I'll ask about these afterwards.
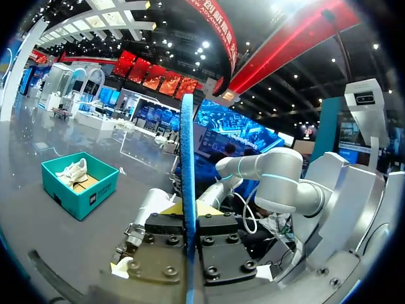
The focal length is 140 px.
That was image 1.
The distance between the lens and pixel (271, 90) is 19 ft.
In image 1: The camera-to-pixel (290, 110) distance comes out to 21 ft.
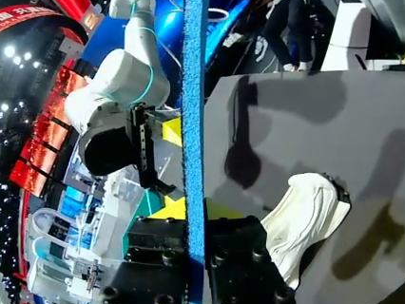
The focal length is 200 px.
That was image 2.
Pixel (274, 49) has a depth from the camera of 5 ft.
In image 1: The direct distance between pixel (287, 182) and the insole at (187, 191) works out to 1 ft.
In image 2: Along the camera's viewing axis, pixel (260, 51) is 8 ft out.
